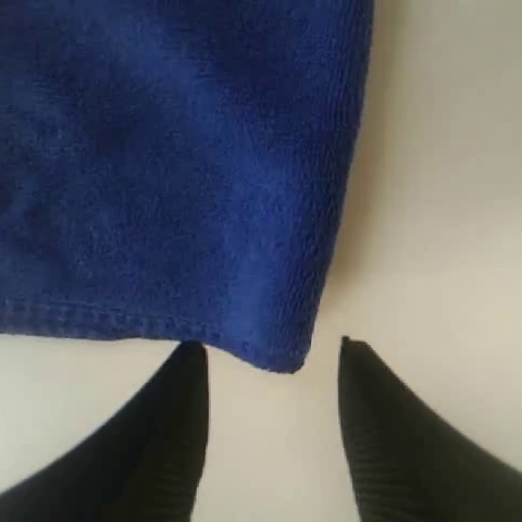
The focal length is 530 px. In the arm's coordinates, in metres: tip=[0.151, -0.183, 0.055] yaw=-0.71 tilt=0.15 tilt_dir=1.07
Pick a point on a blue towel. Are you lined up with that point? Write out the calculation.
Blue towel: at (135, 160)
Going straight down, the gripper lands at: (274, 330)
Offset right in the image: about -0.037 m
Offset up in the image: about 0.046 m
Image right, in the arm's axes = (cos(yaw), sin(yaw)) = (cos(-0.71), sin(-0.71)) = (0.758, -0.652)
Image up, in the arm's axes = (-sin(yaw), cos(yaw)) = (0.652, 0.758)
Move = offset right * image right + offset up * image up = -0.037 * (0.758, -0.652) + 0.046 * (0.652, 0.758) = (0.002, 0.059) m
Goal = tip + move = (0.151, -0.183) + (0.002, 0.059) = (0.153, -0.124) m
Distance to move = sqrt(0.002^2 + 0.059^2) = 0.059 m
Lined up (within 0.02 m)? 0.059 >= 0.02, so no
